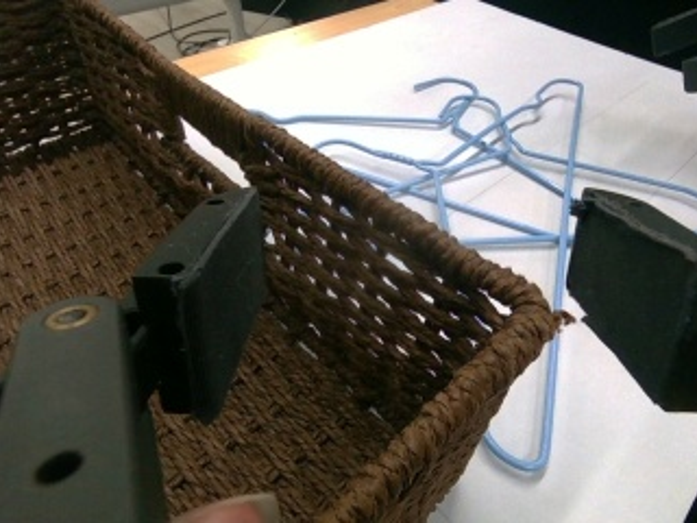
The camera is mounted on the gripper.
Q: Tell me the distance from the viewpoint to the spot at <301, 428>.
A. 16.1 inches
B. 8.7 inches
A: B
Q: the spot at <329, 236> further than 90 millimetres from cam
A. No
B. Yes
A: B
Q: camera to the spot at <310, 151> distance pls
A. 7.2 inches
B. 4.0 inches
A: A
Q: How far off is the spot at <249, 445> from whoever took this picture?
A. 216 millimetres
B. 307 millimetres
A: A
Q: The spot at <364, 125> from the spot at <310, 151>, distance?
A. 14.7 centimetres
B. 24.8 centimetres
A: B
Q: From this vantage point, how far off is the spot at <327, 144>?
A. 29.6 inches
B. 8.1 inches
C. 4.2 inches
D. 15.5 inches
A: D
